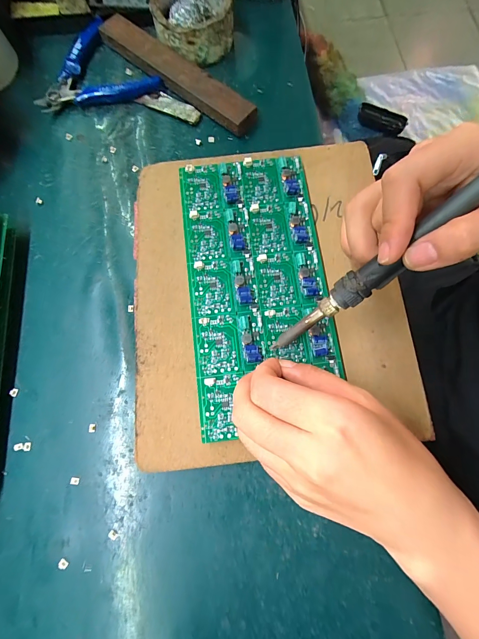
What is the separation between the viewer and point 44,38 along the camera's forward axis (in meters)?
0.336

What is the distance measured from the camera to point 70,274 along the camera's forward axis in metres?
0.262

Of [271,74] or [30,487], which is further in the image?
[271,74]

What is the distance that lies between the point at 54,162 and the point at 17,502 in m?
0.303

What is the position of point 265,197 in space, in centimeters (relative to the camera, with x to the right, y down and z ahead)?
(2.2, -10.3, 24.7)

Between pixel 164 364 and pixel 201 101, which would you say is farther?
pixel 201 101

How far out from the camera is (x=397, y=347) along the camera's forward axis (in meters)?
0.225

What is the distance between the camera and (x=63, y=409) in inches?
9.18

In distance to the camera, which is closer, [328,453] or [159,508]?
[328,453]

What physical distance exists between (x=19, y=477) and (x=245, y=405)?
0.638 ft

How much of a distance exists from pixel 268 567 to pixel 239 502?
0.047 metres

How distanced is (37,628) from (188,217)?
31.3 cm

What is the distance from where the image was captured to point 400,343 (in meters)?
0.225

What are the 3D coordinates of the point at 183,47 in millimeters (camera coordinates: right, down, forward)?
(-59, -287, 309)

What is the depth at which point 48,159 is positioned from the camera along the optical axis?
11.52 inches

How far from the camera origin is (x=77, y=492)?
0.219 metres

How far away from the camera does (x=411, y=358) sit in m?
0.222

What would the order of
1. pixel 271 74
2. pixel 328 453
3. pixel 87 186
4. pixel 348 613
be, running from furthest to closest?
pixel 271 74
pixel 87 186
pixel 348 613
pixel 328 453

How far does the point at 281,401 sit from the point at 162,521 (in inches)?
5.73

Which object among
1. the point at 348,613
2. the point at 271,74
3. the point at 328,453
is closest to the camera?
the point at 328,453

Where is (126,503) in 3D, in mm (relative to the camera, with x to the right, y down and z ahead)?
(-84, 138, 219)

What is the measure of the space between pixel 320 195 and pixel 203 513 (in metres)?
0.275

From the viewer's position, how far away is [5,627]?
0.656ft
